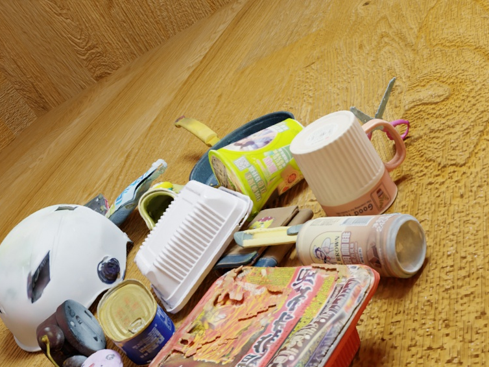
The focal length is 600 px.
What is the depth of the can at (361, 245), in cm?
58.0
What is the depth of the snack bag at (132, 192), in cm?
104.1
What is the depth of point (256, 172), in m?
0.760
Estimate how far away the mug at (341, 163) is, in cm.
66.7
